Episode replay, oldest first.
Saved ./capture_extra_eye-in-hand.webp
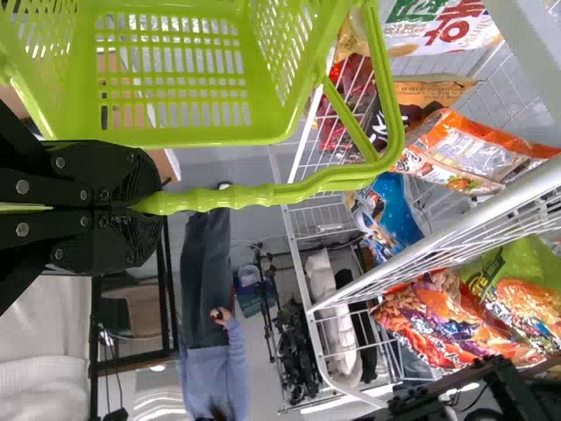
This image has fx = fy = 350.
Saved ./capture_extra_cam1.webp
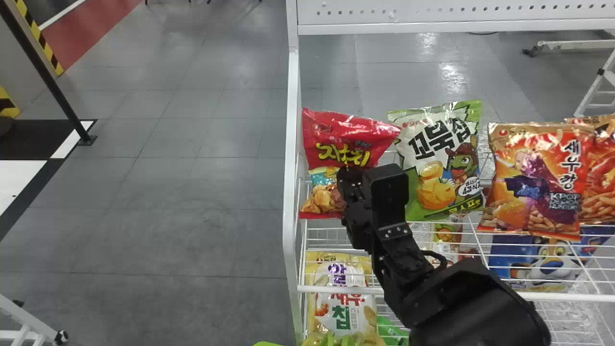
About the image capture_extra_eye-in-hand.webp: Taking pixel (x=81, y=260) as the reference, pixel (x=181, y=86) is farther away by 23.2 centimetres.
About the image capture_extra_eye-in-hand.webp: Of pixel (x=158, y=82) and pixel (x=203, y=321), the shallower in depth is pixel (x=158, y=82).
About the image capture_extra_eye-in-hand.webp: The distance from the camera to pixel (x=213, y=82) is 37.0 centimetres.
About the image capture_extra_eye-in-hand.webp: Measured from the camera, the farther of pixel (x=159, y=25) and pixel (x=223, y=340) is pixel (x=223, y=340).
